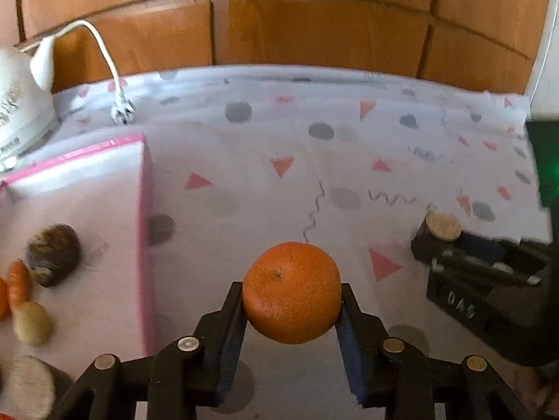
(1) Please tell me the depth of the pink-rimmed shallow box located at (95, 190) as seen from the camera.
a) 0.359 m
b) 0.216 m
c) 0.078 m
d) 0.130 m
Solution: b
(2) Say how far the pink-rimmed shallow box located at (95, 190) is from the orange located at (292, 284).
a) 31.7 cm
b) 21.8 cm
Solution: b
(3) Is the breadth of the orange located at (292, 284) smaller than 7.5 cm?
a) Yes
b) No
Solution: a
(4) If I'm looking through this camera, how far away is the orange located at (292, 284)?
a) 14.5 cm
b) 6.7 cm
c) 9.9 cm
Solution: c
